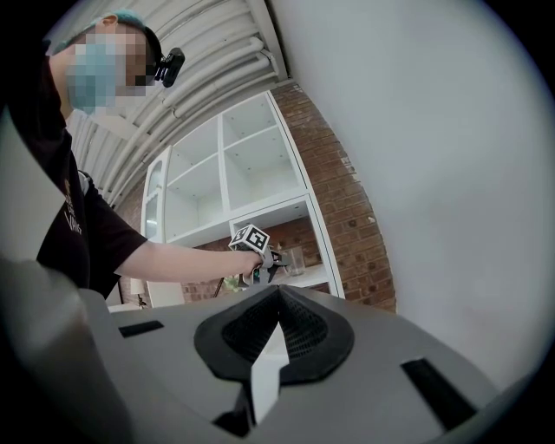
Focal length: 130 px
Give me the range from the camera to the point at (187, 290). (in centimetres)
83.4 centimetres

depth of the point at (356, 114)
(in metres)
0.439 metres

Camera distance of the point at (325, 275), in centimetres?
35.8 centimetres

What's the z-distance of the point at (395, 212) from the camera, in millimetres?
436 millimetres

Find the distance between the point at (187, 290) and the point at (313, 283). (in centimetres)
101.5 centimetres

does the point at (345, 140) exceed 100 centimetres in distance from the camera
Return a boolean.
False

